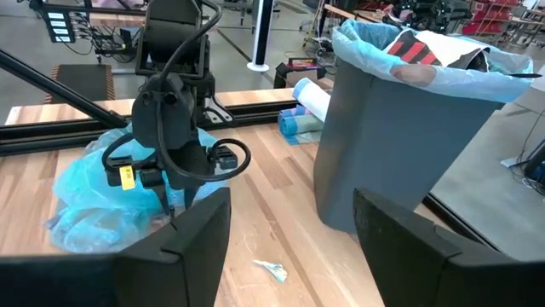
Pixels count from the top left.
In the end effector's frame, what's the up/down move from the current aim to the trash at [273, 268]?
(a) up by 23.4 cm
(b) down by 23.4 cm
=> (b)
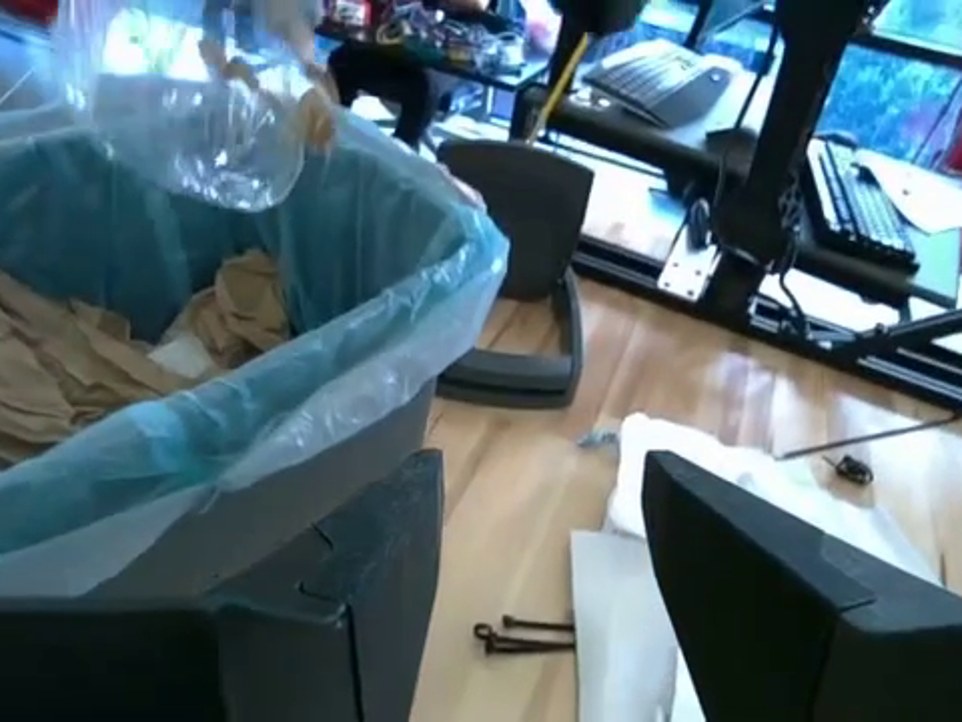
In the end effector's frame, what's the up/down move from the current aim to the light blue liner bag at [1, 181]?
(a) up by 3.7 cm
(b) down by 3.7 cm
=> (a)
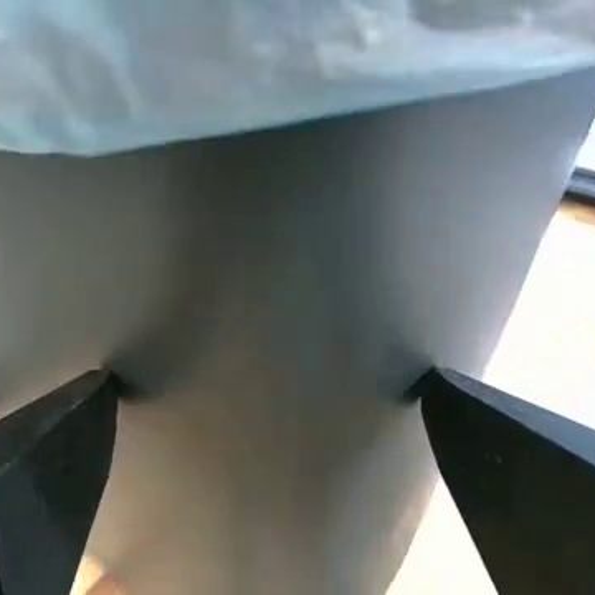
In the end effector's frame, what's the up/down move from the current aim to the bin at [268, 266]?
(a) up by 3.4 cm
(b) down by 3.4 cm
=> (a)
